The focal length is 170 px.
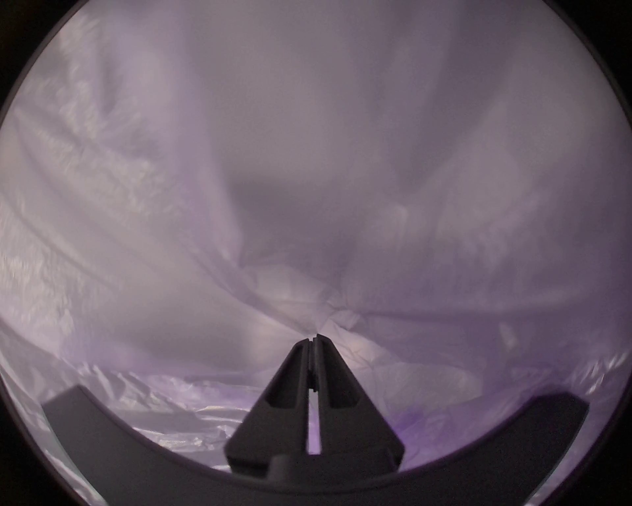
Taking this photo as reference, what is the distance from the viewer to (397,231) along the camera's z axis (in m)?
0.16

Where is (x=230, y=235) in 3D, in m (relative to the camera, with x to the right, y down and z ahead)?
(-0.096, -0.021, 0.181)

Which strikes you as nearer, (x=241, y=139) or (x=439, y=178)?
(x=439, y=178)

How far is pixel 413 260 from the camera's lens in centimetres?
15.1

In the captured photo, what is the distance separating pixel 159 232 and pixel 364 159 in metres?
0.30

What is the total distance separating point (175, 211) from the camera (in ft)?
0.64

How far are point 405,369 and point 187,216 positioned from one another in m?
0.32

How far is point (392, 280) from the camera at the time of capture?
15.8cm

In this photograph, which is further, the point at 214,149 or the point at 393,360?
the point at 214,149

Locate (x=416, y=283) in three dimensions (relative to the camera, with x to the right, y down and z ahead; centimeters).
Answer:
(9.8, 2.9, 14.9)

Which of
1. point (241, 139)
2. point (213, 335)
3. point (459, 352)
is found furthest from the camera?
point (241, 139)

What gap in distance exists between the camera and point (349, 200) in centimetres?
16.9

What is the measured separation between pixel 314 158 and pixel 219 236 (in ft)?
0.46

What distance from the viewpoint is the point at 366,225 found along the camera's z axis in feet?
0.53

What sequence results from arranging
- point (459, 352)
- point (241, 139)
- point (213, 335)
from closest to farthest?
point (459, 352)
point (213, 335)
point (241, 139)

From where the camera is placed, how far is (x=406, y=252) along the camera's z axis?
0.15m

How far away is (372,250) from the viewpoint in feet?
0.52

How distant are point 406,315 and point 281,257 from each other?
147 millimetres

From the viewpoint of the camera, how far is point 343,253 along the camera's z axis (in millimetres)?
161

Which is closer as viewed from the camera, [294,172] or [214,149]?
[294,172]

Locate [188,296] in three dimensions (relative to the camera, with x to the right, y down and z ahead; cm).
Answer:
(-16.5, 5.6, 18.5)

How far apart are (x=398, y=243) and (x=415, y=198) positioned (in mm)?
54

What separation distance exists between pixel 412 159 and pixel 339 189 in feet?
0.31
